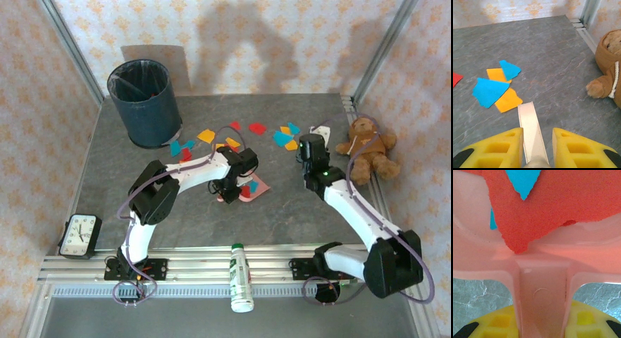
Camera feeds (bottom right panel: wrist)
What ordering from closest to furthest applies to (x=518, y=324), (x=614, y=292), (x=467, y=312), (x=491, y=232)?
1. (x=518, y=324)
2. (x=491, y=232)
3. (x=614, y=292)
4. (x=467, y=312)

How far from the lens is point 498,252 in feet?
0.257

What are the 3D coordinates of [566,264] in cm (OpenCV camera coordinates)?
(1.3, 0.5, 6.2)

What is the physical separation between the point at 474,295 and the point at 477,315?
0.027 metres

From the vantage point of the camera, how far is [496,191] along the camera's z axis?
7.0 cm

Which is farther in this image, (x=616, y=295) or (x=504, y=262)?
(x=616, y=295)

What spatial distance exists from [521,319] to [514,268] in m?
0.026

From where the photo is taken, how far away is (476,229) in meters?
0.084

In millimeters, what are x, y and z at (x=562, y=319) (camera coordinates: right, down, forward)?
(12, 32, 66)

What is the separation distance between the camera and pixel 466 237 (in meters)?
0.083

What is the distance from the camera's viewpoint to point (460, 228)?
83mm

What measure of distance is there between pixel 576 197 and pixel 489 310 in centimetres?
12.8

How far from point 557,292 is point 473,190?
72 millimetres

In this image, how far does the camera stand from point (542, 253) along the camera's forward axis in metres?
0.074

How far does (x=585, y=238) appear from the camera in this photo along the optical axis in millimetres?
82

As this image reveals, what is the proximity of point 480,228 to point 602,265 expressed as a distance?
0.235 ft

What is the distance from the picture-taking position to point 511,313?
2.78 inches

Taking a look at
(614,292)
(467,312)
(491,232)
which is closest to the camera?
(491,232)

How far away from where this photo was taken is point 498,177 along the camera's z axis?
6.8 centimetres

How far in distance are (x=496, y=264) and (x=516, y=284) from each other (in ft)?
0.045

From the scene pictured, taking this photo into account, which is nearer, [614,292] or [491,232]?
[491,232]

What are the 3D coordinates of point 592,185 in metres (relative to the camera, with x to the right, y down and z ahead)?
(0.027, -0.033, 0.066)
